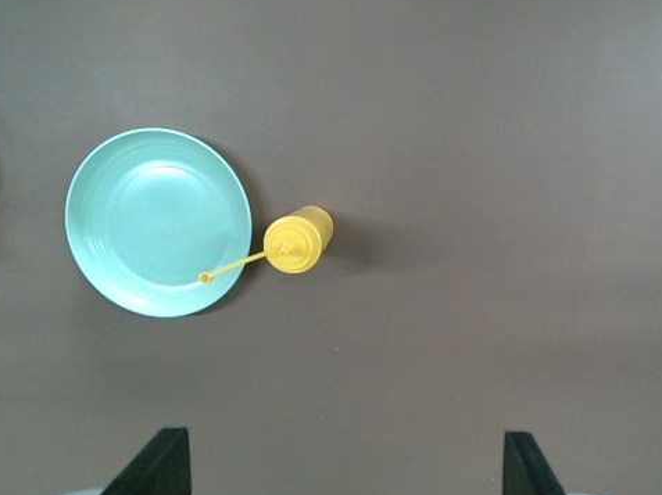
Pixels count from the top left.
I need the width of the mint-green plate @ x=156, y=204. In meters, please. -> about 0.195 m
